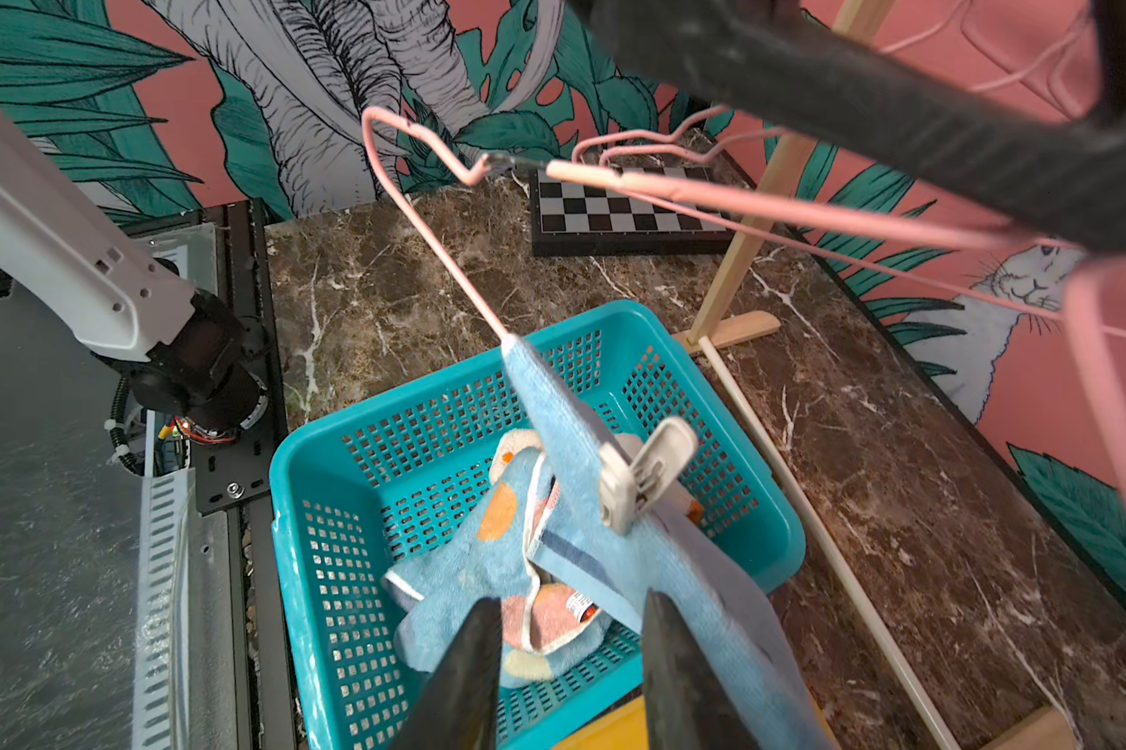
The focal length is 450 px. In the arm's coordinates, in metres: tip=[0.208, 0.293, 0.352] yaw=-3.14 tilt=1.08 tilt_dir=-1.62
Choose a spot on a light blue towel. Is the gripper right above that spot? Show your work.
Light blue towel: pixel (661, 557)
Spot straight below the gripper: (529, 674)
Gap right in the picture ~ 0.040 m
Gap up in the picture ~ 0.027 m
Picture right, in the arm's axes = (cos(yaw), sin(yaw)) = (cos(-3.14), sin(-3.14)) = (-1.000, -0.002)
Picture up, in the arm's axes = (-sin(yaw), cos(yaw)) = (0.002, -1.000)
Move = gap right * picture right + gap up * picture up = 0.040 * (-1.000, -0.002) + 0.027 * (0.002, -1.000) = (-0.040, -0.027) m
New position = tip + move = (0.208, 0.293) + (-0.040, -0.027) = (0.168, 0.266) m
Length of the move = sqrt((-0.040)**2 + (-0.027)**2) = 0.048 m
Lined up (within 0.02 m)? 0.048 >= 0.02, so no
